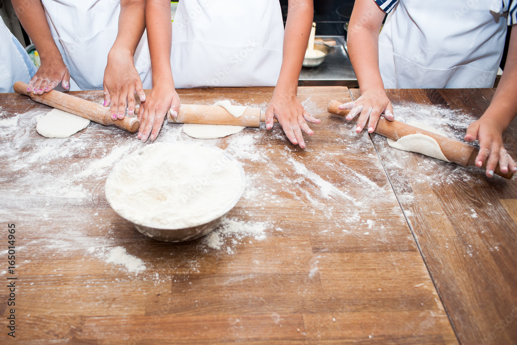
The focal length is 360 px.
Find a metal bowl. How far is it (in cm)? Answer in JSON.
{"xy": [171, 228], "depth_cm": 54.0}
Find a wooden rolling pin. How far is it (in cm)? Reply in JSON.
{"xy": [444, 142], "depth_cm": 79.1}
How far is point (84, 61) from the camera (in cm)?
115.3
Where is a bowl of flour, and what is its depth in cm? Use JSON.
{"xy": [176, 189], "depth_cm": 59.0}
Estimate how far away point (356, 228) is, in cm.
65.4
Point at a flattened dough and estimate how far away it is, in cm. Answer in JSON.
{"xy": [420, 143], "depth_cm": 80.6}
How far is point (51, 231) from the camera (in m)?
0.64
